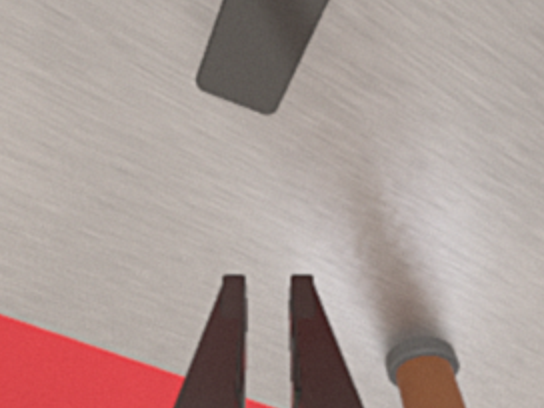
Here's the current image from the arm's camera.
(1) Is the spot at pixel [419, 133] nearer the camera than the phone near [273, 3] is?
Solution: no
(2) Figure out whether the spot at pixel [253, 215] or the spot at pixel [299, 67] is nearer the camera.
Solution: the spot at pixel [299, 67]
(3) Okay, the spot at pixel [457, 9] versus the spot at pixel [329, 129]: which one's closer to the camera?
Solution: the spot at pixel [457, 9]
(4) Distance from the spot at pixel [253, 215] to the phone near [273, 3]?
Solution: 20.6 cm
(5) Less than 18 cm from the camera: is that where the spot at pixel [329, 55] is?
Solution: no
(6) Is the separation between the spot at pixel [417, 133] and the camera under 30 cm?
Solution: no
